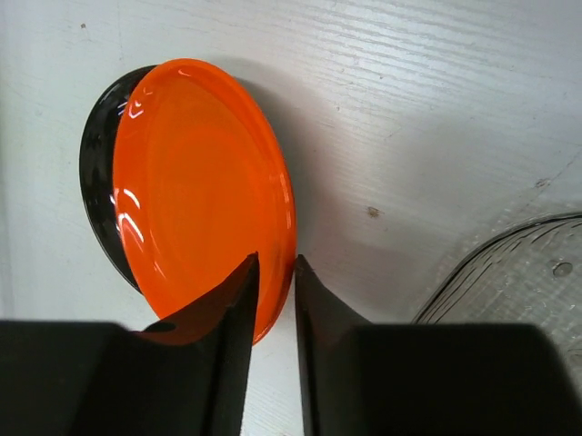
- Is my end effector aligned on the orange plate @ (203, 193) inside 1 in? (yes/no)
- no
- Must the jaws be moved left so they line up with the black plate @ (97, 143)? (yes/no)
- yes
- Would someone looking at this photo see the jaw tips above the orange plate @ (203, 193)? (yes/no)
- No.
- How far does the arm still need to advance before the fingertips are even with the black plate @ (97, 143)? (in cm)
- 8.7 cm along the approach axis.
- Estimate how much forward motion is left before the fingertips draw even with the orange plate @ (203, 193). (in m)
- Still 0.060 m.
